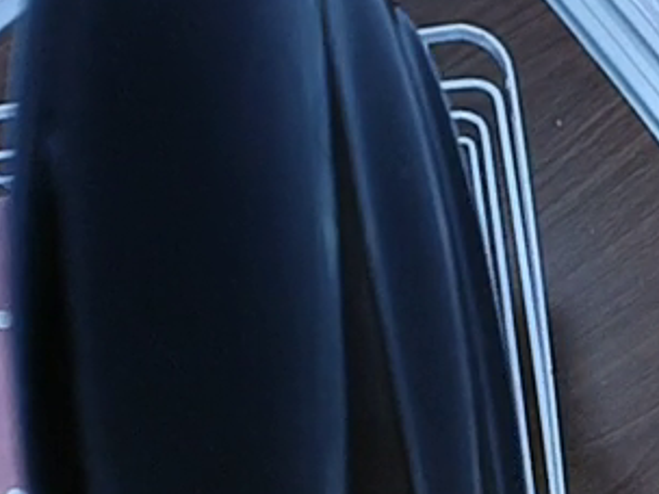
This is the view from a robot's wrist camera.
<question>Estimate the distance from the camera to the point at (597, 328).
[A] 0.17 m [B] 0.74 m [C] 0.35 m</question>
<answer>C</answer>
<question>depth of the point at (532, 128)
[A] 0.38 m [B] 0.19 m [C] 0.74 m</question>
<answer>A</answer>
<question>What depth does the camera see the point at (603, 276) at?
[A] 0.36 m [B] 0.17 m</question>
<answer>A</answer>
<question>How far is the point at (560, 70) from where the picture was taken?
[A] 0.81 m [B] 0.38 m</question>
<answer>B</answer>
